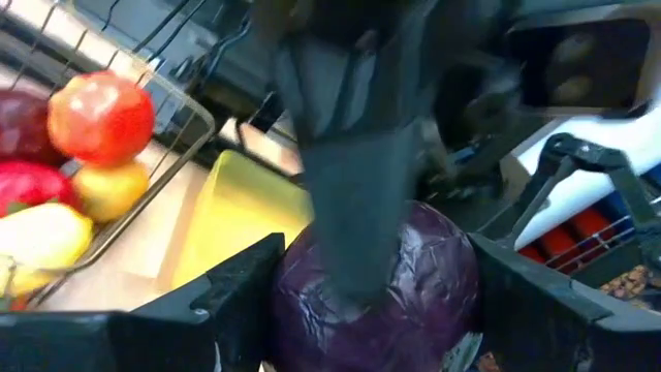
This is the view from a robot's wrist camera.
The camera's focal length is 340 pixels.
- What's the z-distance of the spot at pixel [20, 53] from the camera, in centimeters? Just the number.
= 36.2
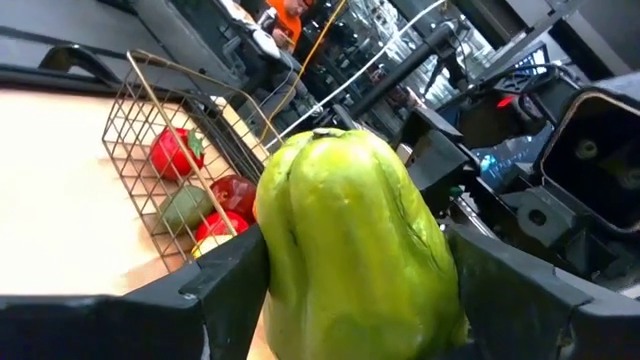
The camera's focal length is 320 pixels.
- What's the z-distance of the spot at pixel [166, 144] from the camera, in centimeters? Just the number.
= 41.0
